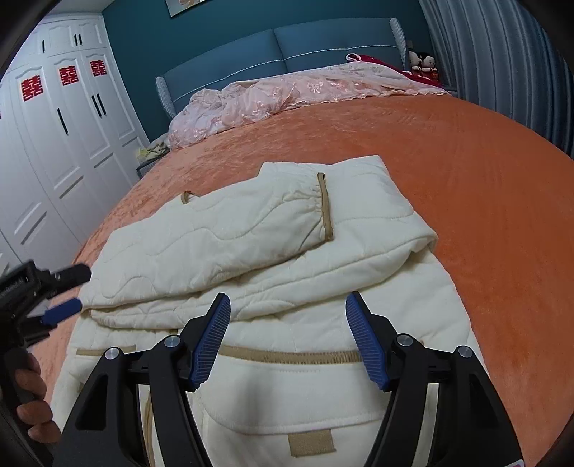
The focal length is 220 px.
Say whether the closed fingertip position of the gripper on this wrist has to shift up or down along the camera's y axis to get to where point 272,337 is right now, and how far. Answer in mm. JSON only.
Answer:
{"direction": "down", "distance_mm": 35}

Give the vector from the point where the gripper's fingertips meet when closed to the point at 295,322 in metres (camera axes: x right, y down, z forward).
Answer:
(0.004, 0.024, 0.033)

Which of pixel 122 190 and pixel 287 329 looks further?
pixel 122 190

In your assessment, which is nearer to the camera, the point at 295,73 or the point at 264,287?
the point at 264,287

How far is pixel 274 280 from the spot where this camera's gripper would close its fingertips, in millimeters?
56

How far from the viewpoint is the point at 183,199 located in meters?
0.392

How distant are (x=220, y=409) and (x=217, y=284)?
0.375 ft

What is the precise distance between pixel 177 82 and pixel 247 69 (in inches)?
22.03

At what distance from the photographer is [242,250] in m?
0.198

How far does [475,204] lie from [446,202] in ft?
0.149

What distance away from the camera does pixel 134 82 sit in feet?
3.999

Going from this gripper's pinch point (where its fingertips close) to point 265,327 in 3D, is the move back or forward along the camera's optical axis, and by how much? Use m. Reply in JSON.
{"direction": "forward", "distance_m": 0.036}

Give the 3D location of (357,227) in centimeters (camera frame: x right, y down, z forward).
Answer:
(6.1, -1.3, 19.3)

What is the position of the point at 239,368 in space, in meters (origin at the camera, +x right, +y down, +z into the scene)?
(-0.036, 0.093, 0.144)

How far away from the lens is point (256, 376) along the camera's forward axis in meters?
0.135

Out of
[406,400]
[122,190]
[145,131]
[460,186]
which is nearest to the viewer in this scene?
[406,400]

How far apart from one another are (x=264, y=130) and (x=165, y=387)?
0.870 metres

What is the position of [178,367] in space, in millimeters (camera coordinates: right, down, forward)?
(-40, 45, 64)

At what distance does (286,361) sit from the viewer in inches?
5.49

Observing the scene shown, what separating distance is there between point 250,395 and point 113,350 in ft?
0.321

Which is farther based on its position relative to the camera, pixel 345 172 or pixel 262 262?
pixel 345 172

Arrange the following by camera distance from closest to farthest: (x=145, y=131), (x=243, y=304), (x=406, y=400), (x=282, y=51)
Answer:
(x=406, y=400) → (x=243, y=304) → (x=282, y=51) → (x=145, y=131)

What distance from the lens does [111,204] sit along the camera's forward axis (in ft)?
3.979

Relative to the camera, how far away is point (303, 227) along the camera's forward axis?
193 mm

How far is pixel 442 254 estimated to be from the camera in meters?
0.182

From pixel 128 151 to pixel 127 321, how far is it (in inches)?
73.99

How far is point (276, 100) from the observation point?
0.974m
